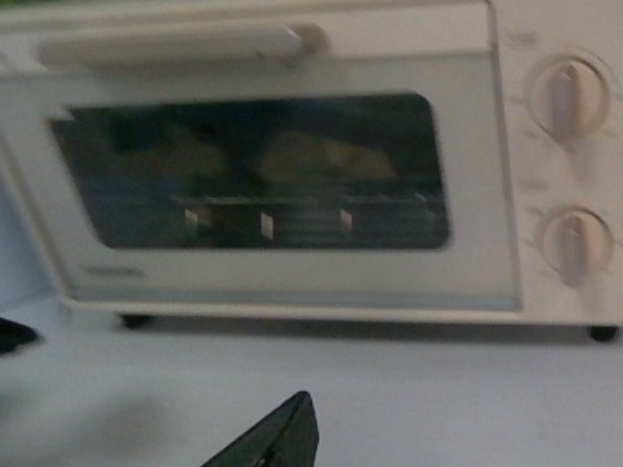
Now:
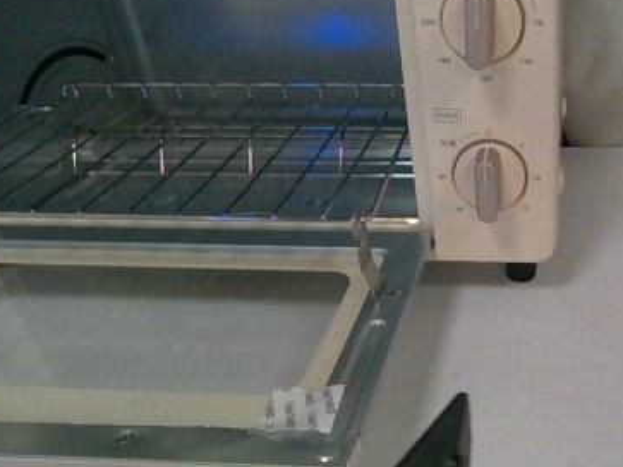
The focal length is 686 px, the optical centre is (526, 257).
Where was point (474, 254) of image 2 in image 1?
[559, 317]
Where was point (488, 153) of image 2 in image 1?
[573, 222]
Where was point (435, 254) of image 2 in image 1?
[520, 317]
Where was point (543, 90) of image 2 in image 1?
out of view
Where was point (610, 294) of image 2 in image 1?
out of view
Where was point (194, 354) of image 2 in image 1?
hidden
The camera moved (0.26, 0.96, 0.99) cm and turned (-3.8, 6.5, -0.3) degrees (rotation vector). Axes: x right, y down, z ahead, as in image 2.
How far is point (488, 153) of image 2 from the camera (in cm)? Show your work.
Same point in image 1: (573, 222)
Lens distortion: small
Without the rotation = (573, 222) rotated by (3.8, -6.5, 0.3) degrees = (495, 176)
Parallax in y = 176 - 153 = 23 px
Pixels from centre = 176 - 257 = -81 px
Depth = (focal length * move down - pixels from centre * move ahead) / parallax = (686 * 0.96 - (-81) * 0.99) / 23 = (658.56 - (-80.19)) / 23 = 738.75 / 23 = 32.1 cm
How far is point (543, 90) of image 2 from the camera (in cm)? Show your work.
Same point in image 1: out of view, so can't triangulate
Estimated depth: about 31.5 cm
